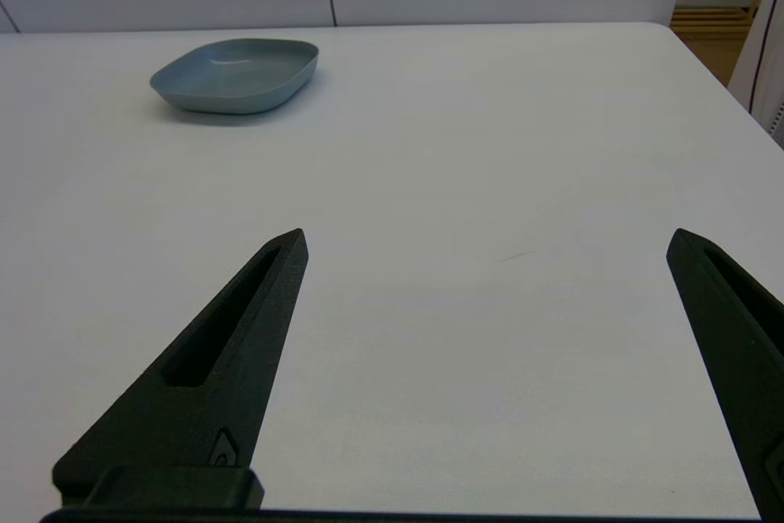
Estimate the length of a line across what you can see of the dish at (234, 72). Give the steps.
True span: about 14.5 cm
Edge pixels: (149, 79), (313, 74)
Span in pixels = sqrt((313 - 149)^2 + (79 - 74)^2) = 164 px
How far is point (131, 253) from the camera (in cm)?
32.5
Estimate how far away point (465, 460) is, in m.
0.23
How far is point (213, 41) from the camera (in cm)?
52.9
